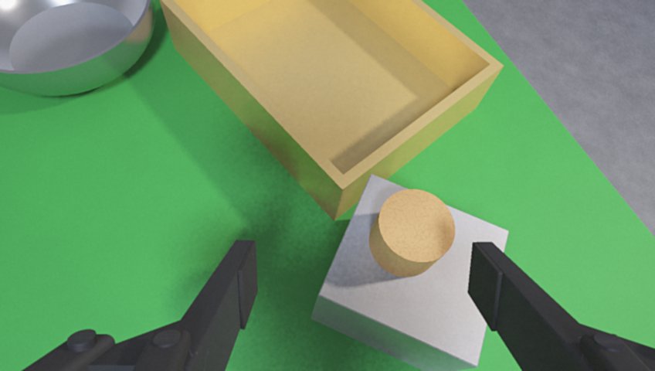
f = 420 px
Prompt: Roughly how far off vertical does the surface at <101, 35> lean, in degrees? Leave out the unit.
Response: 90

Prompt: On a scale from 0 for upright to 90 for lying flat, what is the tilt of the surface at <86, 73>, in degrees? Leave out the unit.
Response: 5

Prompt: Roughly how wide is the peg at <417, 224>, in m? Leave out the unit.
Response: 0.032

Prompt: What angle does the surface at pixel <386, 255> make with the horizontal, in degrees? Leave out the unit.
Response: 90

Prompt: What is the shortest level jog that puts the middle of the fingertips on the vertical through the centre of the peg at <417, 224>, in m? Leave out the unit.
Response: 0.040

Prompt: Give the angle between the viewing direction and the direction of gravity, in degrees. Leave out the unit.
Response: 27

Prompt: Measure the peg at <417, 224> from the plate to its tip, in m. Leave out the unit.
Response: 0.023

